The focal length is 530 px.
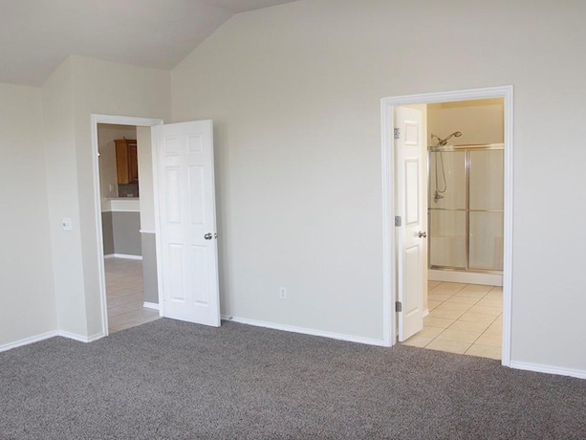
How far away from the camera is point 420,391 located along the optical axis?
3.56 m

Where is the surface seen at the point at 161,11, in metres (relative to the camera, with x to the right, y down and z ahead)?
(-1.11, -1.76, 4.41)

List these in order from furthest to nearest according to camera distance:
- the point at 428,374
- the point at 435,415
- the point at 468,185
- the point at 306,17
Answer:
the point at 468,185 > the point at 306,17 > the point at 428,374 > the point at 435,415

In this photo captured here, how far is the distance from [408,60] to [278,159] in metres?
1.45

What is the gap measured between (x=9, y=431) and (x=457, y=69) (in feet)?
12.7

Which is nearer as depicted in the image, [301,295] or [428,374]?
[428,374]

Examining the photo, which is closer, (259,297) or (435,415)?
(435,415)

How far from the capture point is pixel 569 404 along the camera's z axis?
3326 mm

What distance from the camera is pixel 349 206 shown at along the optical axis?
14.9 ft

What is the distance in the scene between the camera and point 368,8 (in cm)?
428

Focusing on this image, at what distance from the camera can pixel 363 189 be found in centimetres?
445

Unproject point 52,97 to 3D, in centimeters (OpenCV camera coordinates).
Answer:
(-217, -111, 473)

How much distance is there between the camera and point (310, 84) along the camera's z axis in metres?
4.64

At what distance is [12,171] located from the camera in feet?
15.2

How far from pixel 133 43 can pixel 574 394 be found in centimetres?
445

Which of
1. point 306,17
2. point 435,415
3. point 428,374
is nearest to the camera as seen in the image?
point 435,415

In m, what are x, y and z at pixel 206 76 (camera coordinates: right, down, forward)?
(-0.87, -1.44, 5.27)

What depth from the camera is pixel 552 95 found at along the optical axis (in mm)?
3646

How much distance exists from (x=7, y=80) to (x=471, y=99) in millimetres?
3847

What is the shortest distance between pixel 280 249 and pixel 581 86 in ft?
9.07

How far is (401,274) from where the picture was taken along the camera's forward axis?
14.7ft

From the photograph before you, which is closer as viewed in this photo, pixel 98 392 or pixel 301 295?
pixel 98 392

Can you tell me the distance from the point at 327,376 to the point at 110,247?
680cm
